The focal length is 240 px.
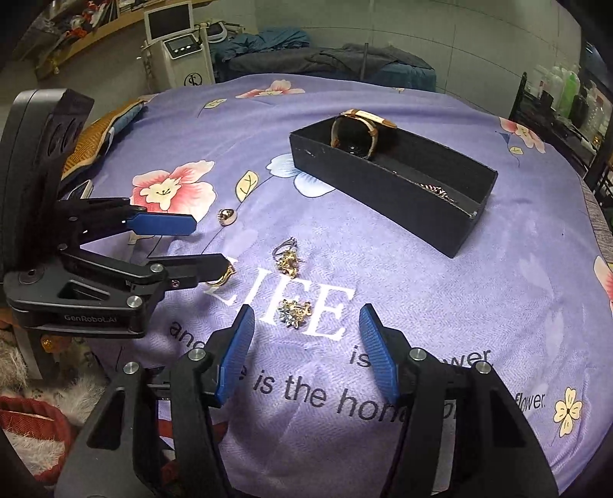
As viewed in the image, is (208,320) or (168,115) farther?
(168,115)

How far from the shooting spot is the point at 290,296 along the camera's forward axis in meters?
0.152

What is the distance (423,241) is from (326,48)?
6.678 feet

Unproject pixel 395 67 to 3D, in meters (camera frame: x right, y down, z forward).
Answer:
(0.368, -0.743, 0.708)

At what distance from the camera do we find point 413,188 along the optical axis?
0.150 m

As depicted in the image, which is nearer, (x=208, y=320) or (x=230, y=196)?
(x=208, y=320)

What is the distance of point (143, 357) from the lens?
120 millimetres

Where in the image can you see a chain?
(435, 189)

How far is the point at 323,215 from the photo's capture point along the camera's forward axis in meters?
0.198

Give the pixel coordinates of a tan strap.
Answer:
(358, 134)

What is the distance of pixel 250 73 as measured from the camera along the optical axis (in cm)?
120.5

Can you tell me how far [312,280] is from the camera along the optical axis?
6.21 inches

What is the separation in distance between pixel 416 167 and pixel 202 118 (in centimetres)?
39.4

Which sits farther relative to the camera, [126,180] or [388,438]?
[126,180]

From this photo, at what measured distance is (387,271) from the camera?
0.156 m

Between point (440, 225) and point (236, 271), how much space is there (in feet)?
0.496

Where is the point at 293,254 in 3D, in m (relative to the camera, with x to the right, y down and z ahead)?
(-0.009, 0.005, 0.174)

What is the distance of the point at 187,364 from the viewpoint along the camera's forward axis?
69mm

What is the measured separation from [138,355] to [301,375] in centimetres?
11.6
